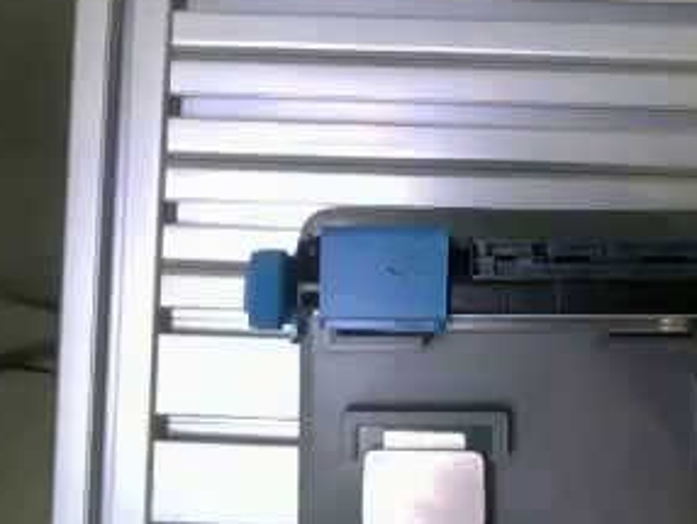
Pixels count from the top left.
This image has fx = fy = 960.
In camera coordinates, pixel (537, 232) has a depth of 342mm.
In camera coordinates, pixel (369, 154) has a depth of 354mm.
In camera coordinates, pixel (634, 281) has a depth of 191mm.
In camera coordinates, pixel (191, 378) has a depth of 365mm.
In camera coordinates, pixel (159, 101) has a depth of 364mm.
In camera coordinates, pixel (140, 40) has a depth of 366mm.
